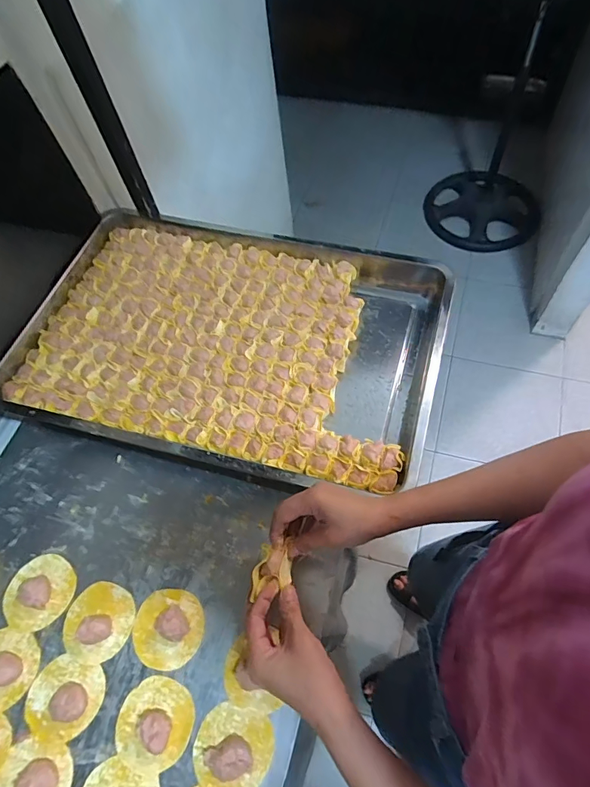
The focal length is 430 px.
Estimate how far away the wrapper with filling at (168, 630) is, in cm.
47.5
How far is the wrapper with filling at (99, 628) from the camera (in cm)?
47.9
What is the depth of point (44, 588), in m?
0.49
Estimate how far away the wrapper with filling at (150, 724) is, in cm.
43.6
